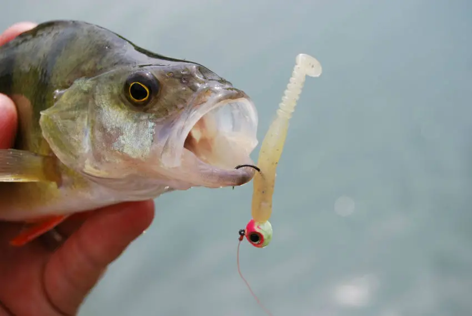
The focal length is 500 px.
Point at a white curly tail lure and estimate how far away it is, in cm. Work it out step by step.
Position in the image: (272, 158)
Edges: (243, 280), (303, 54)
Size in pixels = sqrt((303 - 243)^2 + (280 - 54)^2) = 234 px
True size ≈ 7.4 cm
Distance = focal length * true size / size in pixels = 500 * 7.4 / 234 = 15.8 cm
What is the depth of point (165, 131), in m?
0.138
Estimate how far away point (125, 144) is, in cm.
14.6
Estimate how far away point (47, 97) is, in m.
0.177
